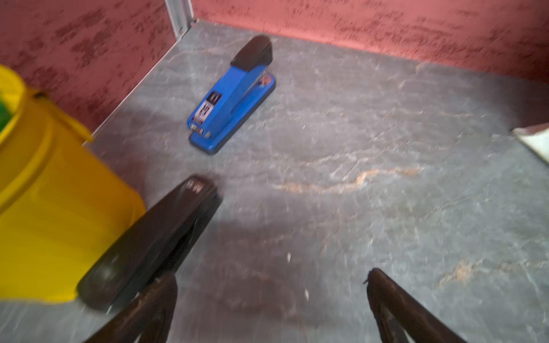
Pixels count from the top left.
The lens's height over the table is 17.8 cm.
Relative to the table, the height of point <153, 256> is 4.0 cm.
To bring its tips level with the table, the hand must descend 7.0 cm.
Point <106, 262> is 4.5 cm above the table.
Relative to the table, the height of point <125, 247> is 4.5 cm.
